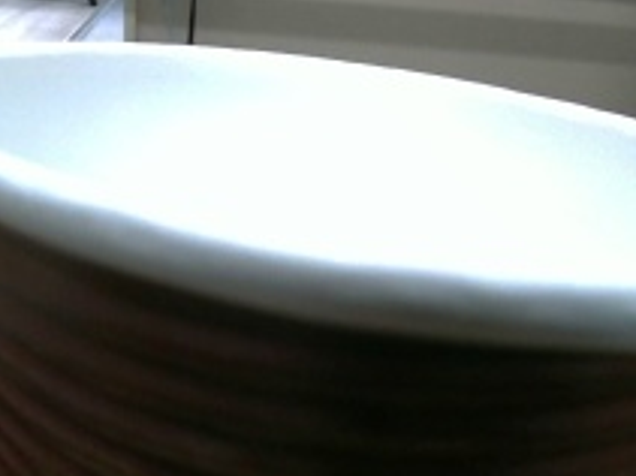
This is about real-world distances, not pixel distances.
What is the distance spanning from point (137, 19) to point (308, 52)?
0.354 m

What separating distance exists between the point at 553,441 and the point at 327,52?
1.372 m

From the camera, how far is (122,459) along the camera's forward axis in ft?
0.160

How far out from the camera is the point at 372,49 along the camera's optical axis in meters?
1.374

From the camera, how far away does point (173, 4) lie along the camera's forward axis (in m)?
1.281

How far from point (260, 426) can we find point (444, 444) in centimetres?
1.3

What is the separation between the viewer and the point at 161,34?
1309 mm

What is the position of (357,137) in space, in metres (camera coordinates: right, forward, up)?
(0.007, 0.134, 0.020)

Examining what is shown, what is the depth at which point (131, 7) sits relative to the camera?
1287 mm

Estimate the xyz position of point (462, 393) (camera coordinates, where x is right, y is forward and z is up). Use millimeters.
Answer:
(10, 45, -11)

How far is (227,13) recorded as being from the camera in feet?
4.266

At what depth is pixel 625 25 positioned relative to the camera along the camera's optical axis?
55.89 inches

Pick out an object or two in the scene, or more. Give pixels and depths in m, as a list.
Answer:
- cup (366, 350): 0.043 m

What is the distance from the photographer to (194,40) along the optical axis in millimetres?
1317
